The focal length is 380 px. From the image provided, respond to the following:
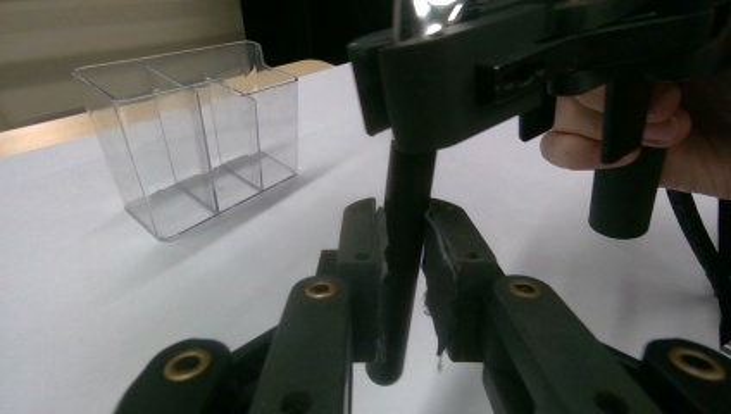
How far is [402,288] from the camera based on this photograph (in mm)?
91

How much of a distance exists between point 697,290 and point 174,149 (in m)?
0.372

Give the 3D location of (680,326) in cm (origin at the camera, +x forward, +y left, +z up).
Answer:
(24.2, -20.4, -7.8)

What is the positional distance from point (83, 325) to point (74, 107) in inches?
56.11

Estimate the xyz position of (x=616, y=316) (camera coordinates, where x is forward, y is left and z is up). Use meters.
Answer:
(0.243, -0.163, -0.071)

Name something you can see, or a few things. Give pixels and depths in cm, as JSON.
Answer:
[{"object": "handle", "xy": [397, 311], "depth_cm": 9.3}]

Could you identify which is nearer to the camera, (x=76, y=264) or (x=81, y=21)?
(x=76, y=264)

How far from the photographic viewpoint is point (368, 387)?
7.41 inches

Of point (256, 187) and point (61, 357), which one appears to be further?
point (256, 187)

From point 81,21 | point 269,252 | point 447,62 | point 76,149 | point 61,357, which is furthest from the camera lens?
point 81,21

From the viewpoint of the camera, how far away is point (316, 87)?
0.496m

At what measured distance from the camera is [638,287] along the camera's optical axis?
266mm

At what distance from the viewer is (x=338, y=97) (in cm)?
47.7

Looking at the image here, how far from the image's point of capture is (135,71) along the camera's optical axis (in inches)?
9.31

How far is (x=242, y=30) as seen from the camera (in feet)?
5.323

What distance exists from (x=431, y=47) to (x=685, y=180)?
0.158 metres

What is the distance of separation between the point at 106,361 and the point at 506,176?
34.1 centimetres

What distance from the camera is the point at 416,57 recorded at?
0.076 m
